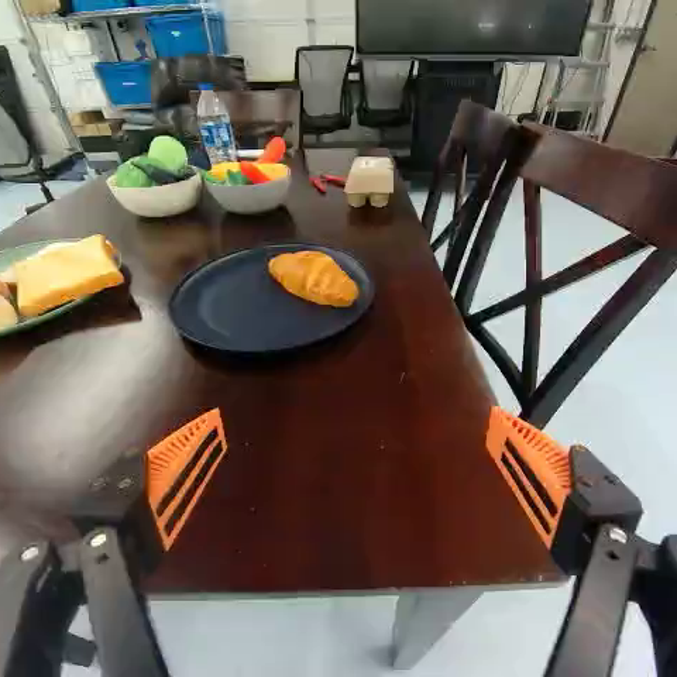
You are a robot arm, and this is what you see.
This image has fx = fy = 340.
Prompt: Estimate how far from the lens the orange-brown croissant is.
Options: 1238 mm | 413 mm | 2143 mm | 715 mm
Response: 413 mm

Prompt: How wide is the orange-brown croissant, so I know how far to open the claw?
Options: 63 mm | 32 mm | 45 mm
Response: 63 mm

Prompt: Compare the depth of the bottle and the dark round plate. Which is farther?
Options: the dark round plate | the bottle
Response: the bottle

